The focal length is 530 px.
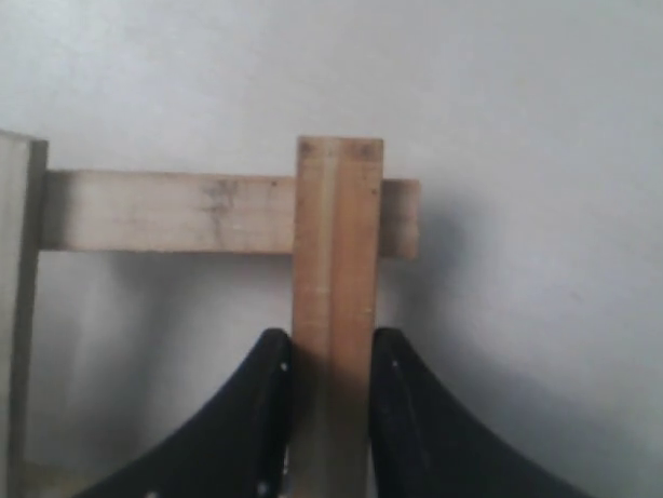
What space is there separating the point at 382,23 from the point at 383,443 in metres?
0.109

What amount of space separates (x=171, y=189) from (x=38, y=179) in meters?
0.024

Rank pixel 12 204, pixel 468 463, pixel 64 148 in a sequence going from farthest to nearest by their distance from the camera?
pixel 64 148 → pixel 12 204 → pixel 468 463

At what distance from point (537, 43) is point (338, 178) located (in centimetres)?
7.6

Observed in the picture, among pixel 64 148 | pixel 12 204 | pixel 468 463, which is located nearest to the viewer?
pixel 468 463

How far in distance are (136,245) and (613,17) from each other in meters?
0.126

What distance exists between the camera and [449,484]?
63 millimetres

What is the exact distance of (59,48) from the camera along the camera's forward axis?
0.159m

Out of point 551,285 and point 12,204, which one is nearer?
point 12,204

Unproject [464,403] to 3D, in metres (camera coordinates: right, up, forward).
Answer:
(0.036, -0.041, 0.144)

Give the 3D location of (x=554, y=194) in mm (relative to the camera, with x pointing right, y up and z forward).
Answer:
(58, 14, 138)

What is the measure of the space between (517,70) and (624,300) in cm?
6.5

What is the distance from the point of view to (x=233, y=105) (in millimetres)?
150

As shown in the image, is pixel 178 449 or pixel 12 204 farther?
pixel 12 204

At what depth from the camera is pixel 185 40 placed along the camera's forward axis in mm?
151

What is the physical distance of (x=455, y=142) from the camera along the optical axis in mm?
140

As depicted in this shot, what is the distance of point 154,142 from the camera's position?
15.5 cm

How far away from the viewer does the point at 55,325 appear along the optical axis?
0.163 m

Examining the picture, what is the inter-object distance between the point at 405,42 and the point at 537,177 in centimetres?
5.0

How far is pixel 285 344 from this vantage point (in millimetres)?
103

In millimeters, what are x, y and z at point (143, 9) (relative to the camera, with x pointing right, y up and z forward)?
(-54, 69, 153)

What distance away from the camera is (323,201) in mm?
97

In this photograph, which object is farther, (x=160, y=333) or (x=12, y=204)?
(x=160, y=333)
